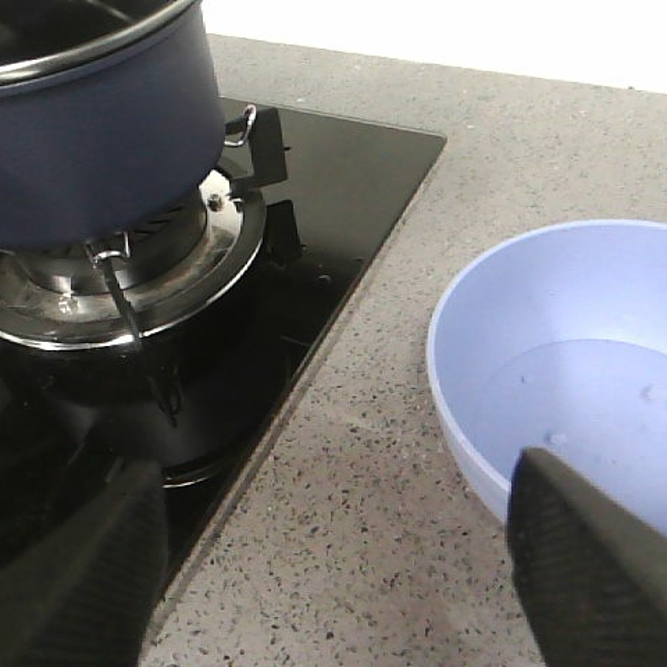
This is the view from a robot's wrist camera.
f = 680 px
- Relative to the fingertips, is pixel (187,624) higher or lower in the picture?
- lower
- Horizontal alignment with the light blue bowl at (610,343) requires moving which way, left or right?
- right
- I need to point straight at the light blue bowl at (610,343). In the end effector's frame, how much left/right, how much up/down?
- right 12.6 cm, down 5.0 cm
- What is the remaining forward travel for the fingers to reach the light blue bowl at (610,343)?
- 18.9 cm
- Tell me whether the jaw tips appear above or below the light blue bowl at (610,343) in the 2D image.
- below
